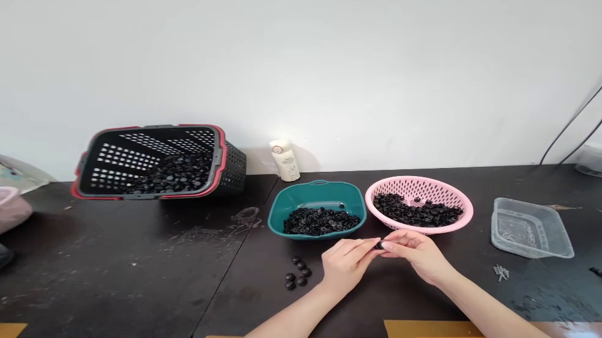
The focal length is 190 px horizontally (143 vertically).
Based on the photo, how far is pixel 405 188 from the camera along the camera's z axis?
509mm

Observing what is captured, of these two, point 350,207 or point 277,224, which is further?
point 350,207

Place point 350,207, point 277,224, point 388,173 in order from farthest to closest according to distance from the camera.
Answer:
point 388,173 > point 350,207 > point 277,224

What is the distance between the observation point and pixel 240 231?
0.514m

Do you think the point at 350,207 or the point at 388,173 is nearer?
the point at 350,207

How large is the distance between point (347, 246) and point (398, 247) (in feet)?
0.261

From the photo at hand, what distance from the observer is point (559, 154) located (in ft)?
1.739

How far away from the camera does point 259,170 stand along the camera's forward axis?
2.509ft

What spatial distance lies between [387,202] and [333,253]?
0.258 meters

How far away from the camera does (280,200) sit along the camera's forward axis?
0.495 meters

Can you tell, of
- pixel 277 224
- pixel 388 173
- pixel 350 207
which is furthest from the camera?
pixel 388 173

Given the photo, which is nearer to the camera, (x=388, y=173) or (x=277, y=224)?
(x=277, y=224)

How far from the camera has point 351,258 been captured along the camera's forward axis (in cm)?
27.2

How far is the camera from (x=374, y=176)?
0.718 metres

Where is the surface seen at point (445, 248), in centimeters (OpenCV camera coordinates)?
(31.4, 23.1, 35.2)

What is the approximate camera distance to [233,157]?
62.1 cm

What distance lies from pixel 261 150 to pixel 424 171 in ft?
2.001

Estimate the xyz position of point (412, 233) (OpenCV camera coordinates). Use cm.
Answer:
(18.5, 14.3, 28.3)

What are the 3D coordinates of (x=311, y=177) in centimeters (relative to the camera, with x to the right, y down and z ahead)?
(4.0, 4.3, 74.6)

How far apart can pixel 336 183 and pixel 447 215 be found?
0.957 ft

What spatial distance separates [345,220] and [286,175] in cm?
32.0

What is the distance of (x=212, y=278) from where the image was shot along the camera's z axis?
40.6 centimetres

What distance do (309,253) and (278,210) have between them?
0.150m
